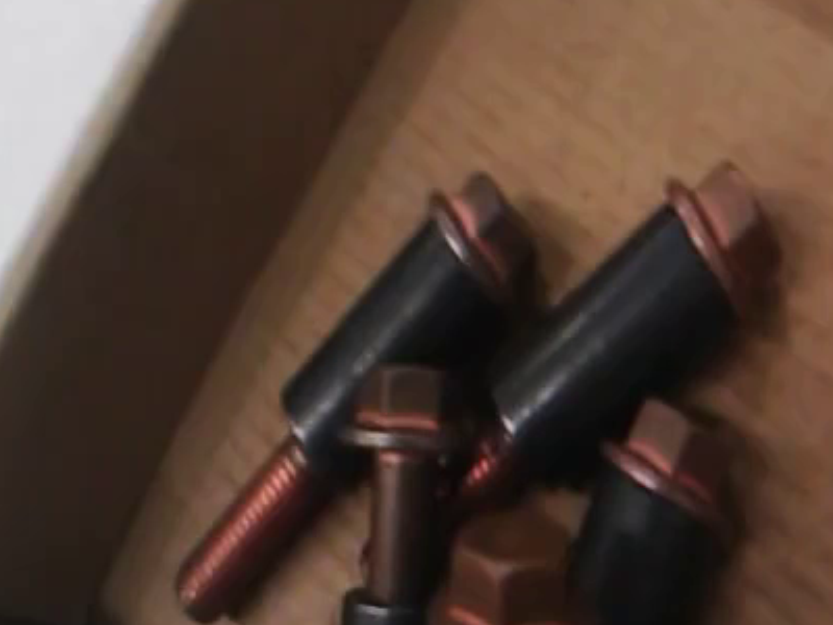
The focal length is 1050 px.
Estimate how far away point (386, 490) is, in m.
0.152
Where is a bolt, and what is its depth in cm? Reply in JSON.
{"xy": [436, 309], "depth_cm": 16.1}
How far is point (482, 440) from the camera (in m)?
0.157
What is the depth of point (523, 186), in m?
0.175
